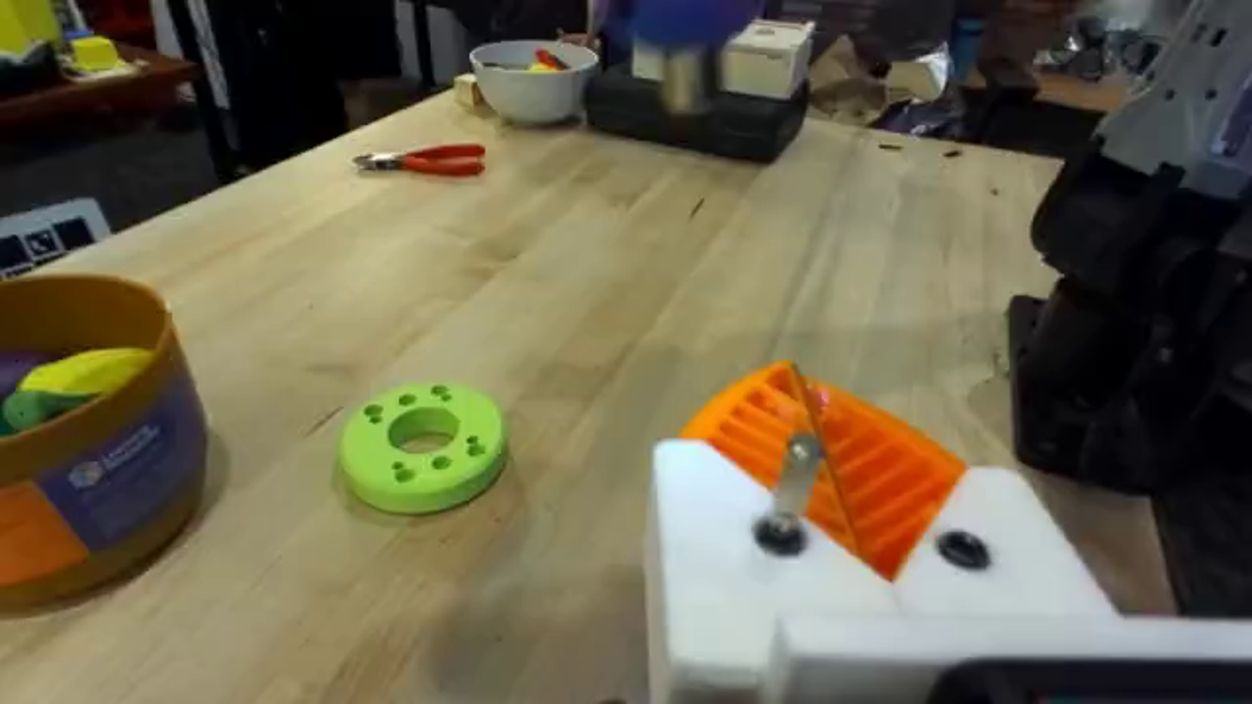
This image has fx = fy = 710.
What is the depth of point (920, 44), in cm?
143.9
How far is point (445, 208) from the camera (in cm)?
66.3
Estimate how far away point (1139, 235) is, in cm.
34.0
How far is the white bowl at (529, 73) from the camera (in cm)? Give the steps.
Physical span ≈ 12.3 cm
Edges: (478, 83), (585, 83)
Span in pixels = 585 − 478 = 107 px
Distance from the camera = focal length × physical span / span in pixels = 710 × 12.3 / 107 = 81.6 cm
